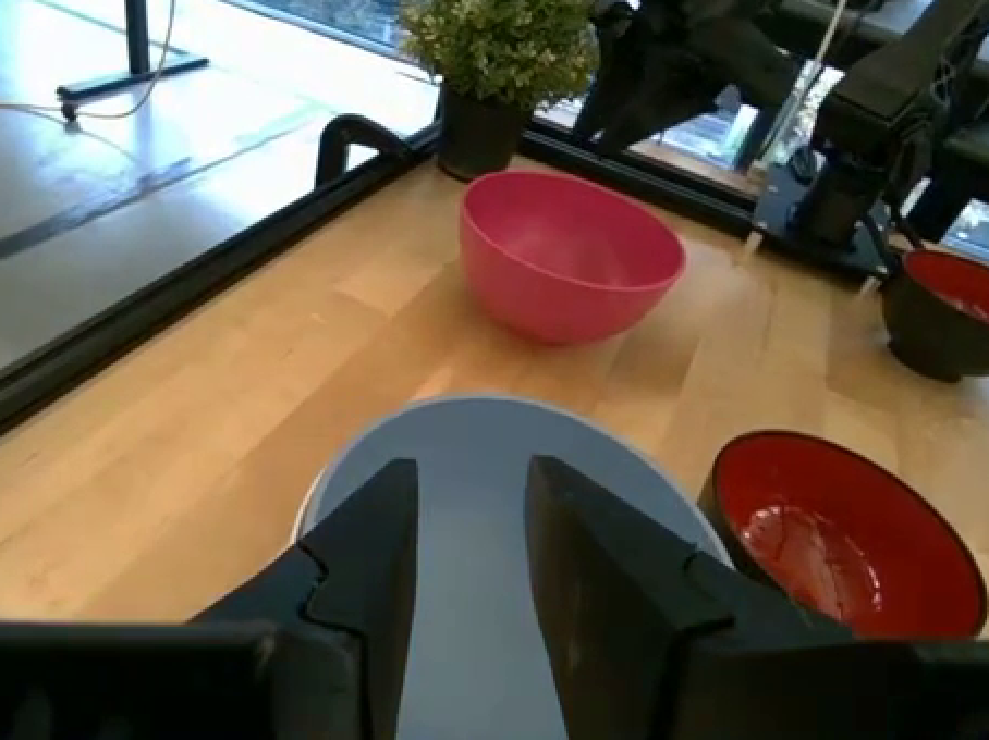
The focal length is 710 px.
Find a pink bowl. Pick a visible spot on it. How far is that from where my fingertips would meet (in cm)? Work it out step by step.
Where the fingertips would meet: at (470, 487), depth ≈ 11.0 cm
Pink bowl: at (569, 255), depth ≈ 52.2 cm
Forward = object depth − fingertip depth = 52.2 − 11.0 = 41.2 cm
Right of the fingertips ≈ 11.2 cm
Down from the fingertips ≈ -10.0 cm
Distance = √(forward² + right² + down²) = √(41.2² + 11.2² + (-10.0)²) = 43.9 cm
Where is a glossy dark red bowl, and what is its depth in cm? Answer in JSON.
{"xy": [831, 532], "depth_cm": 33.5}
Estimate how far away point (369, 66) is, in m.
3.33
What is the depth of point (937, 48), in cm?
53.8
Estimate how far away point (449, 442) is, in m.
0.30
